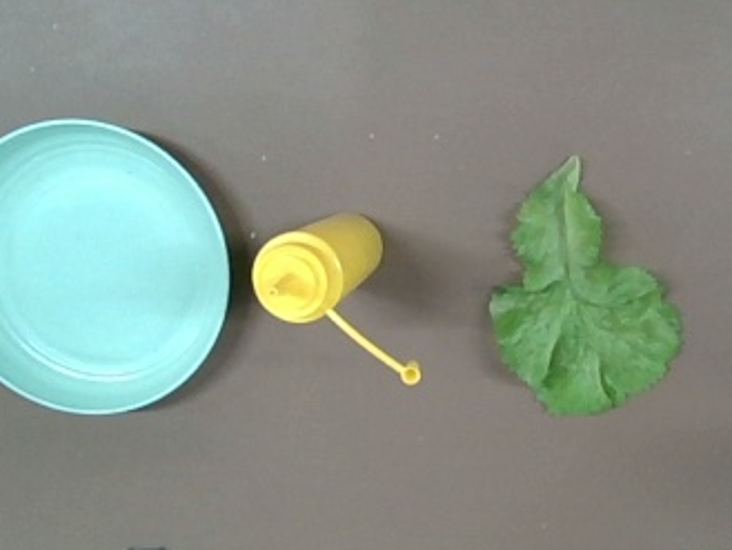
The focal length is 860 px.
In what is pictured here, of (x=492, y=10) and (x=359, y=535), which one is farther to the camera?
(x=359, y=535)

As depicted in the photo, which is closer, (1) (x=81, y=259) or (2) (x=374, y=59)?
(2) (x=374, y=59)

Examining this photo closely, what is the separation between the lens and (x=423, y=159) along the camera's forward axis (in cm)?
57.3

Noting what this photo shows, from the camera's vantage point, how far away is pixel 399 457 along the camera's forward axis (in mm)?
610

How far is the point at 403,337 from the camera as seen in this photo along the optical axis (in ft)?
1.955

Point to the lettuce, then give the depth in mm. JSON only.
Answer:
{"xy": [581, 310], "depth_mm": 557}

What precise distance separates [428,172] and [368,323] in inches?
4.40

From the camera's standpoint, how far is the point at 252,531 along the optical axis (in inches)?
25.17

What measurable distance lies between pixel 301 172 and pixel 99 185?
13.7 centimetres

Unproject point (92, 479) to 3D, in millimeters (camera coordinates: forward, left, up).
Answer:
(654, 194, -147)

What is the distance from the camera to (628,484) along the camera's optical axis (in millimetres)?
584

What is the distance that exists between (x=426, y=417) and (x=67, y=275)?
0.870 feet

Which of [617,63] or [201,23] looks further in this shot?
[201,23]

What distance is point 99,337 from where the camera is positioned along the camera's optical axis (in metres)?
0.627

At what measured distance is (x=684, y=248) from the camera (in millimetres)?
551

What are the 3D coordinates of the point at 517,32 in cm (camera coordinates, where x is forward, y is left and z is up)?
(54.8, -9.8, 15.7)

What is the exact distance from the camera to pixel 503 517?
60.4cm

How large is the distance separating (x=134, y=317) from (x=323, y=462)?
0.540 feet
